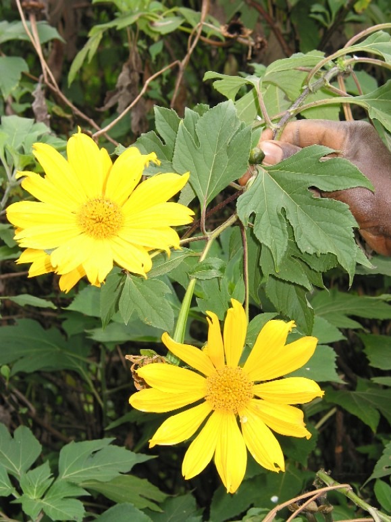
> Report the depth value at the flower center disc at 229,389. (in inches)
20.5 inches.
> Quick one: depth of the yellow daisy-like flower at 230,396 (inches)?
20.4 inches.
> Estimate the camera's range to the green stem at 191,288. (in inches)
20.7 inches.
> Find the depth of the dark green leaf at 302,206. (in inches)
21.5 inches.
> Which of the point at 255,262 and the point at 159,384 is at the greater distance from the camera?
The point at 255,262.
